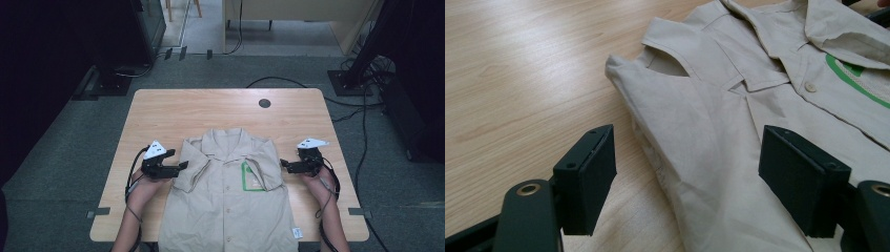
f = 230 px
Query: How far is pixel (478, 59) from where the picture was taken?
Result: 18.9 centimeters.
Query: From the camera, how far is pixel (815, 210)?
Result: 6.8 centimeters.
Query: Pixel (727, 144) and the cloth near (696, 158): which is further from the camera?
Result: Pixel (727, 144).
